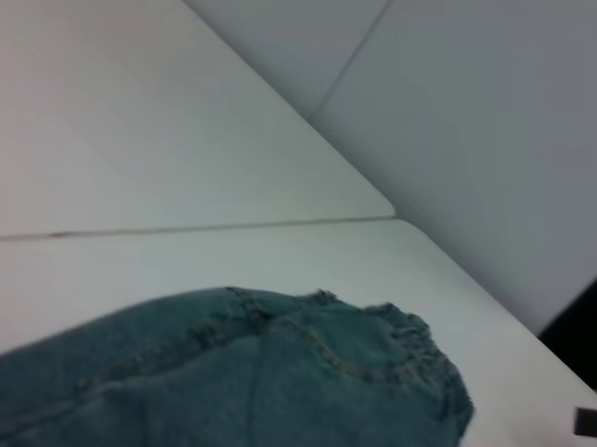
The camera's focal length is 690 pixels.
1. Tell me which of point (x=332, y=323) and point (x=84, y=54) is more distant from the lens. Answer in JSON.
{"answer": "point (x=84, y=54)"}
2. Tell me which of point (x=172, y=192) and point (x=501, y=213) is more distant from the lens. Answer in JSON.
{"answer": "point (x=501, y=213)"}
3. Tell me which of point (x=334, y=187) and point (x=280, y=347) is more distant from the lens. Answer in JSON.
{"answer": "point (x=334, y=187)"}
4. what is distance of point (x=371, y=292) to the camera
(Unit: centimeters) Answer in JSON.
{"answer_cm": 59.0}
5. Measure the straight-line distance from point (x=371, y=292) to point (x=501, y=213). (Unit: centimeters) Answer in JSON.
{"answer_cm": 24.2}
